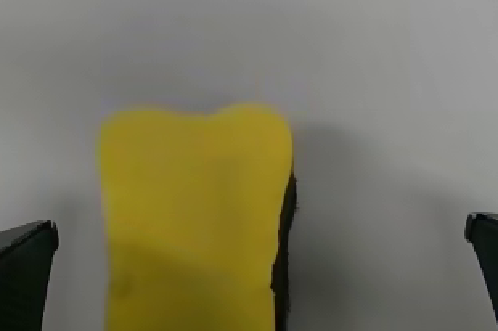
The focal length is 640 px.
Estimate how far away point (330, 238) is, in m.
0.121
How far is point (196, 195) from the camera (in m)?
0.107
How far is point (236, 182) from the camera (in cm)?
10.7
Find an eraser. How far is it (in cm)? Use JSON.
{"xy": [196, 309], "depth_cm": 9.9}
